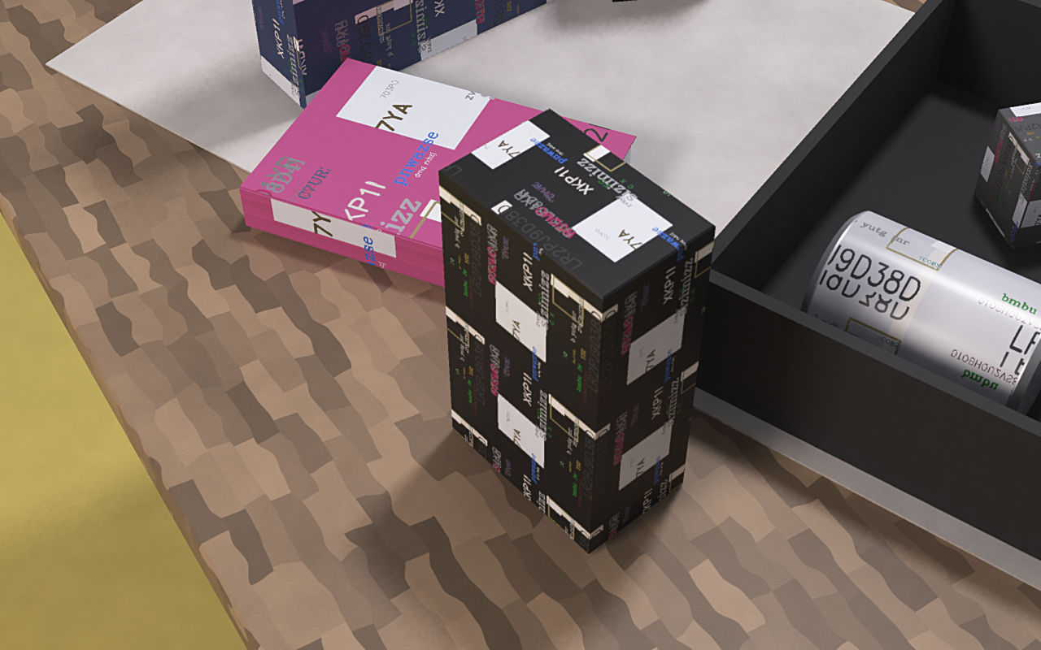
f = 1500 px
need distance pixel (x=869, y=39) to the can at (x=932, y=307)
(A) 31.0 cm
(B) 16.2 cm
A

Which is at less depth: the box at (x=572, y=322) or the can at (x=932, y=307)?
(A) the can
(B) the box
B

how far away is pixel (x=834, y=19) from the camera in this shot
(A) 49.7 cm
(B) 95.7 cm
B

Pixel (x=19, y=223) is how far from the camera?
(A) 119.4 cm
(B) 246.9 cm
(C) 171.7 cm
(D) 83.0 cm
D

